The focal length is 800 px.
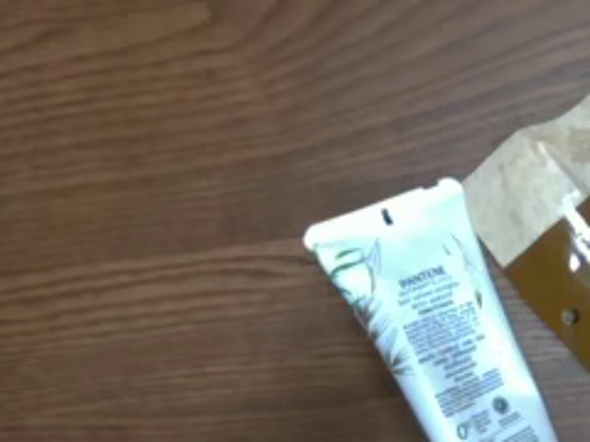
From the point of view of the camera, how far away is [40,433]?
409mm

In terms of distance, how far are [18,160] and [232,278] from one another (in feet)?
0.413

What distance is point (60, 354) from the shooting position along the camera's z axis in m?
0.411

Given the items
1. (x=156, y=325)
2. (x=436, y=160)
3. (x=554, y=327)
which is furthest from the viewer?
(x=156, y=325)

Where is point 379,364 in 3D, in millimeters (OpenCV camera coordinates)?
(40, 67, 369)

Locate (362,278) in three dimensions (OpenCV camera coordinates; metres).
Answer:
(0.029, 0.024, 0.336)

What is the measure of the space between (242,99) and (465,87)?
109 mm

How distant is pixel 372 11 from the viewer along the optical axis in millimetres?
390

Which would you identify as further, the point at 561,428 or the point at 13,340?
the point at 13,340

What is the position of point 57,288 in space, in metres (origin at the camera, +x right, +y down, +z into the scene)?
(-0.112, 0.033, 0.415)

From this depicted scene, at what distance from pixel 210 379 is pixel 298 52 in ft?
0.533

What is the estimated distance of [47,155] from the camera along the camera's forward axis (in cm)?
42.5

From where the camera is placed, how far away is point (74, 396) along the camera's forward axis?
0.406m

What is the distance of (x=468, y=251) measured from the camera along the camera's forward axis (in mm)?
347

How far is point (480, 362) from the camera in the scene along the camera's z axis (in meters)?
0.331

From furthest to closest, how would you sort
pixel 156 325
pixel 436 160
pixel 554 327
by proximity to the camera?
1. pixel 156 325
2. pixel 436 160
3. pixel 554 327

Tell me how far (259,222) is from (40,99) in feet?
0.428

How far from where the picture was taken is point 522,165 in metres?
0.347

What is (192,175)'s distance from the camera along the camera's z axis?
0.404 meters

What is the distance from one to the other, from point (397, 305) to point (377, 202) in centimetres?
6.5

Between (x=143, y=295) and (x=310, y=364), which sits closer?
(x=310, y=364)

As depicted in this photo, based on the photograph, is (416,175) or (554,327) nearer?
(554,327)

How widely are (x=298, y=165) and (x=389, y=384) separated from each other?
0.112 meters
